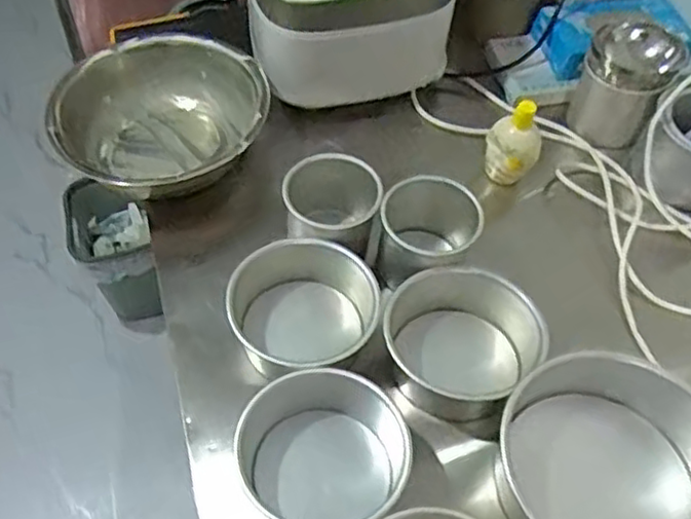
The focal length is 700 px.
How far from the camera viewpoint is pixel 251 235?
98.7 centimetres

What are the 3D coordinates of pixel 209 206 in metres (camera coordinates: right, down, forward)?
(-0.190, -0.074, 0.968)

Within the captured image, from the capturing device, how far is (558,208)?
3.135 ft

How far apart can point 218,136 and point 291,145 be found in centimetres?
10.7

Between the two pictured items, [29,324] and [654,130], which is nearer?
[654,130]

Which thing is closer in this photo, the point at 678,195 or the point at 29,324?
the point at 678,195

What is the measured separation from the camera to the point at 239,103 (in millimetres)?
977

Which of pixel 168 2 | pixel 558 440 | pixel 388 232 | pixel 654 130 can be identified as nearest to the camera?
pixel 558 440

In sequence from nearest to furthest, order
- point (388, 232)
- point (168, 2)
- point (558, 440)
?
point (558, 440) < point (388, 232) < point (168, 2)

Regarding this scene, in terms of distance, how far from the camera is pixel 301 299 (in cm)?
81.9

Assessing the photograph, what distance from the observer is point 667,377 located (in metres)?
0.69

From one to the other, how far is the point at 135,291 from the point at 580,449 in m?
1.17

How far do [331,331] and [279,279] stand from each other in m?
0.09

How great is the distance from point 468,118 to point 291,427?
1.770 feet

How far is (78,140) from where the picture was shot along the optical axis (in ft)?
3.12

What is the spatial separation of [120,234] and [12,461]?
0.53m

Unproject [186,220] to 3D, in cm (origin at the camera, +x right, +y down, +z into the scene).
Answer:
(-22.1, -5.4, 95.6)

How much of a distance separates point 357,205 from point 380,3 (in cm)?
25.0

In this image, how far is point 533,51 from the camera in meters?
1.02

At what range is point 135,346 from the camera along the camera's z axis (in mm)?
1725

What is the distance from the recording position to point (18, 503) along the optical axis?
1.36 metres

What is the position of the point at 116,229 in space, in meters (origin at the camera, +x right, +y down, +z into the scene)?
(-0.505, -0.066, 1.509)

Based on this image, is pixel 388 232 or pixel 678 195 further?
pixel 678 195
